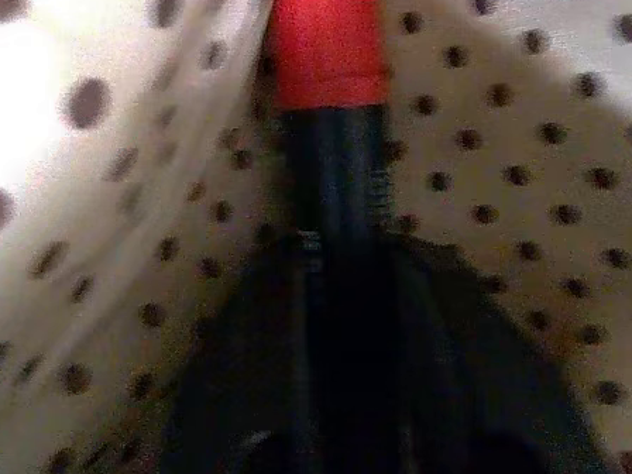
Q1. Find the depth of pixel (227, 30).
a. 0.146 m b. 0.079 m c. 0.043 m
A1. b

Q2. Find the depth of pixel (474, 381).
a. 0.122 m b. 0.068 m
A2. b

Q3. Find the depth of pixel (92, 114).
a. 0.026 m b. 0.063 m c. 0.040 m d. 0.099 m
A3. b

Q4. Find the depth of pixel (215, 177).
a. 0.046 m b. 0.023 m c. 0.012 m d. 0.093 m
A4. d

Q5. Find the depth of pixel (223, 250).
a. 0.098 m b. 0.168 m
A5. a

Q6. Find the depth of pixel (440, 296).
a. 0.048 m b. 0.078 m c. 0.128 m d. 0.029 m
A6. b

